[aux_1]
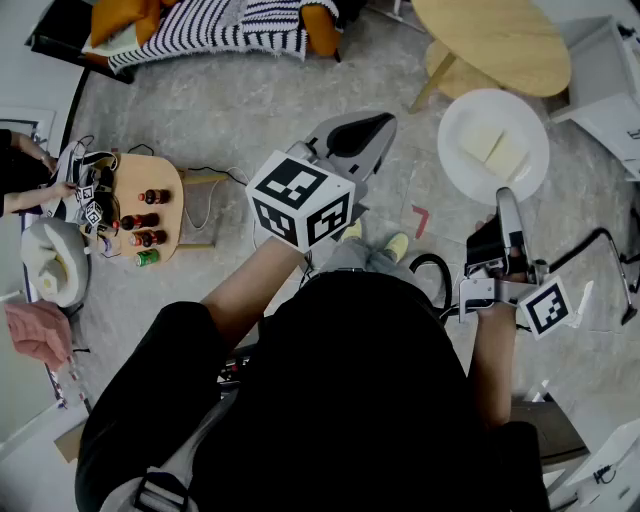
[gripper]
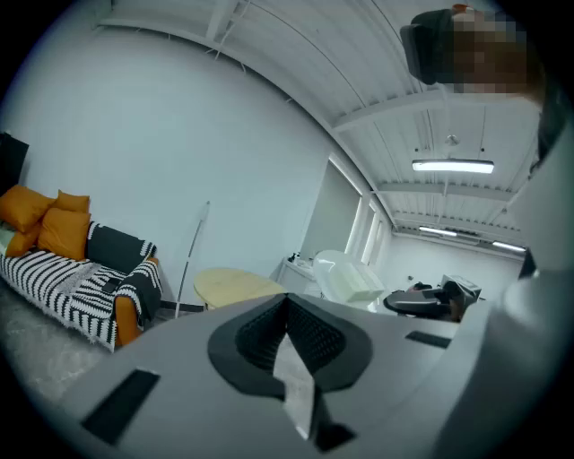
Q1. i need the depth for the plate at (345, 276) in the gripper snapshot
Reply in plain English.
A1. The camera is 0.19 m from the plate at (345, 276) in the gripper snapshot.

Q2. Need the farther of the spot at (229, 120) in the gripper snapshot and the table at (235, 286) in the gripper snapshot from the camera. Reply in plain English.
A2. I'd go with the spot at (229, 120) in the gripper snapshot.

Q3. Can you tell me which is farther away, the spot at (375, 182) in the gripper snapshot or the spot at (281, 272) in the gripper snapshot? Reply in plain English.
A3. The spot at (375, 182) in the gripper snapshot is the farther one.

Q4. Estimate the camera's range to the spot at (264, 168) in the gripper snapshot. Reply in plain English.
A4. About 1.34 m from the camera.

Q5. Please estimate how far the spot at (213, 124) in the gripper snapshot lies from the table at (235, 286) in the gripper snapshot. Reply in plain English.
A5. I get 1.38 m.

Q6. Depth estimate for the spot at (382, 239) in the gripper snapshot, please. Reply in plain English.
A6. I'd estimate 3.97 m.

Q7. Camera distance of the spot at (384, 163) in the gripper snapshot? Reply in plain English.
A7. Roughly 2.10 m.

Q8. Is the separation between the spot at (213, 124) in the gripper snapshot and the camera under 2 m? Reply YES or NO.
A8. YES

